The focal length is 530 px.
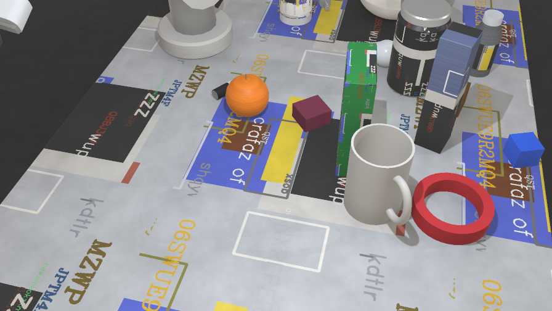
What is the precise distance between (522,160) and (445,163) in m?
0.105

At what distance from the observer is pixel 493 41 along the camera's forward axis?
34.02 inches

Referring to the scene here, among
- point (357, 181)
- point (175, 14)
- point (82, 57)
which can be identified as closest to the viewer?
point (357, 181)

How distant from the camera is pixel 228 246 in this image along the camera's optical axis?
26.69 inches

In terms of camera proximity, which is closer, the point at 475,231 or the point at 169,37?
the point at 475,231

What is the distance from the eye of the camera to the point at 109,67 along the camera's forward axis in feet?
3.104

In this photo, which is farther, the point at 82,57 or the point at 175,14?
the point at 82,57

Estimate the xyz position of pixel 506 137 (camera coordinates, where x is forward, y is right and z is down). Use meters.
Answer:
(0.813, 0.352, -0.028)

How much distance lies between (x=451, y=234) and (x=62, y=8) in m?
2.150

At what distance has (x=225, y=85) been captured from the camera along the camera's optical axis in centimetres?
87.8

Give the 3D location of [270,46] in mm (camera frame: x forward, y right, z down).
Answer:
(987, -11, -202)

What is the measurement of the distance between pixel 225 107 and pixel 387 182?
0.333 m

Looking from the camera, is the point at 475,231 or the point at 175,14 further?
the point at 175,14

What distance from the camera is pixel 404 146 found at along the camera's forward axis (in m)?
0.671

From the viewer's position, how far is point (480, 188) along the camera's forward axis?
710 millimetres

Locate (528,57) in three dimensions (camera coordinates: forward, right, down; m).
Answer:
(2.040, 0.969, -0.378)

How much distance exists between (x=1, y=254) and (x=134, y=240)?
166 millimetres

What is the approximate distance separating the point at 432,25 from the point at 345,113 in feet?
0.740

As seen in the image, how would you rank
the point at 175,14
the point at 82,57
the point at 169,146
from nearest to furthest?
1. the point at 169,146
2. the point at 175,14
3. the point at 82,57

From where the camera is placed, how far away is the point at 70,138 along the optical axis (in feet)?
2.688

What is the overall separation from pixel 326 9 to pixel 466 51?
0.448 m

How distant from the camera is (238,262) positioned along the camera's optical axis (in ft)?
2.169

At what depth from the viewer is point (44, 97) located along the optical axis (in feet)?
6.222
